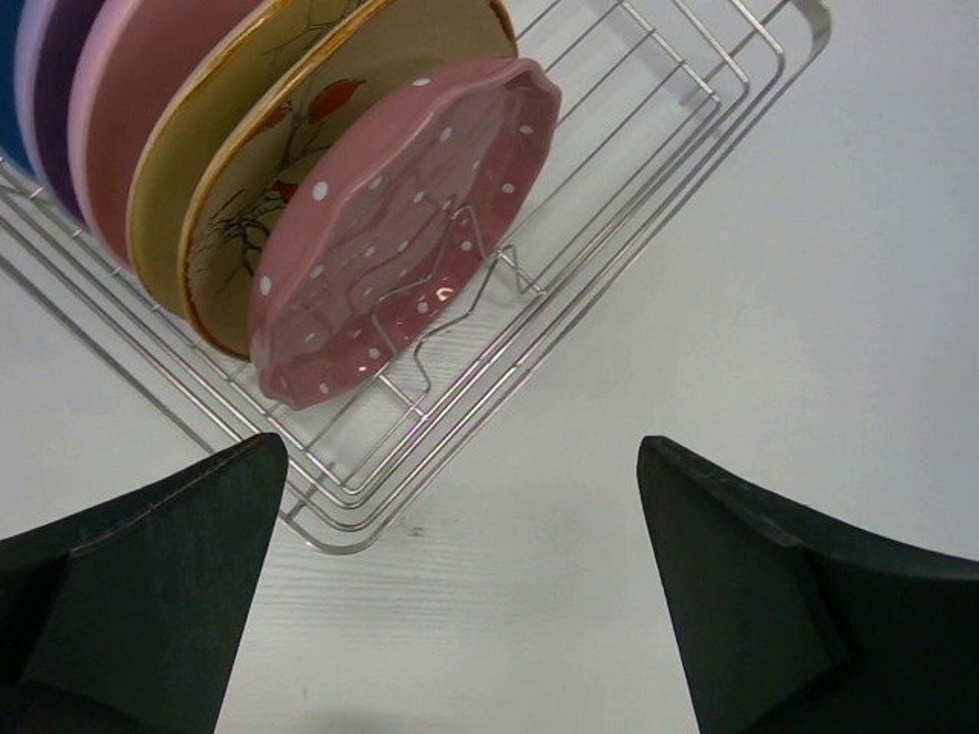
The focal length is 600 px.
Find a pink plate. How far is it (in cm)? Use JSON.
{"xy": [433, 136], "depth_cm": 20.5}
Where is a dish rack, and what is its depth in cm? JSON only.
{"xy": [667, 83], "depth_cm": 43.0}
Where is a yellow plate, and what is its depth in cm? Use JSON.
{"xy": [400, 38], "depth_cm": 21.9}
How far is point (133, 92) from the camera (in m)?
0.189
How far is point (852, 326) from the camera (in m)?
0.443
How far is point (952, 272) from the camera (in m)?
0.461
